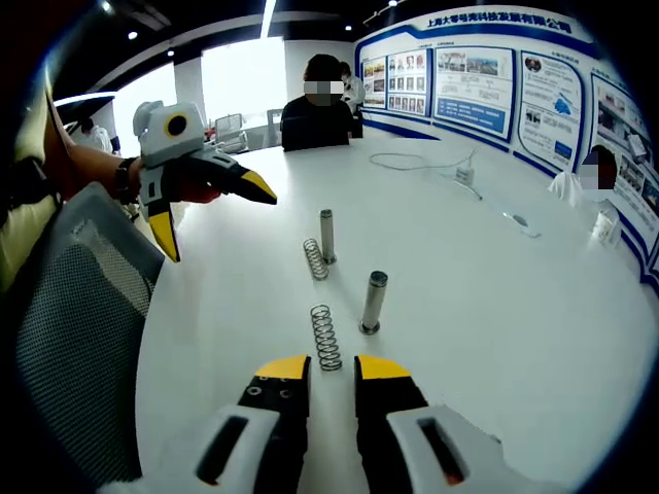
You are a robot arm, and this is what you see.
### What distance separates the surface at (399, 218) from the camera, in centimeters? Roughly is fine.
About 29 cm.

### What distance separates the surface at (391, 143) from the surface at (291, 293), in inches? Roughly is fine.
Roughly 29 in in a straight line.

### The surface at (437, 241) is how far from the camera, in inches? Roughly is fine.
Estimated at 10 in.

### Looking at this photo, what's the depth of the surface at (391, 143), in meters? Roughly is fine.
It's about 0.72 m away.

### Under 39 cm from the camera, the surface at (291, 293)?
Yep.

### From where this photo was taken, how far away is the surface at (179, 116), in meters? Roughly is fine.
Looks like 0.15 m.

